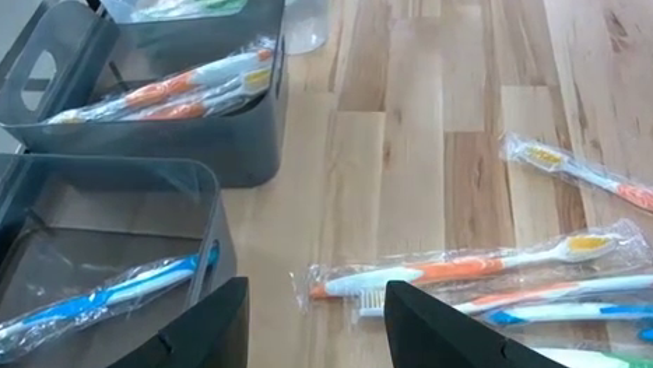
If the screen darkens row by row starting at the bottom, which of the orange-and-white toothbrush at <583, 246> or the green toothbrush at <606, 365> goes dark first? the green toothbrush
Starting a slow upward pan at the bottom of the picture, which would a viewer see before the other: the green toothbrush at <606, 365> or the orange-and-white toothbrush at <583, 246>? the green toothbrush
